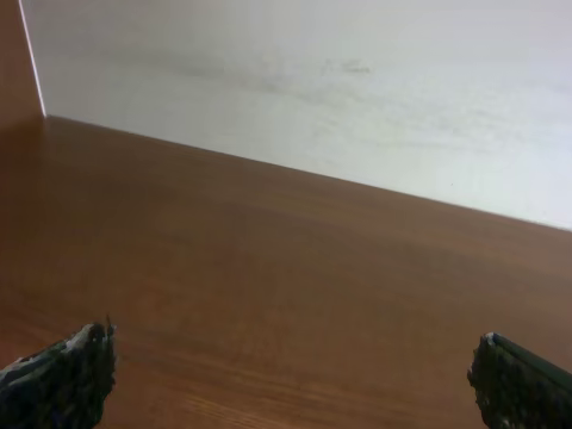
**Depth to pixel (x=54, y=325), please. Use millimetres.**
~306mm.

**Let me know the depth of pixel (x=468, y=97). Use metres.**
~0.52m.

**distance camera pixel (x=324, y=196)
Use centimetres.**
~57cm.

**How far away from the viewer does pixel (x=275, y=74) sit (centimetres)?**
~57cm.

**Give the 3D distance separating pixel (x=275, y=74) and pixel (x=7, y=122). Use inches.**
~17in.

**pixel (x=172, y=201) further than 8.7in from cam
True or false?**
True.

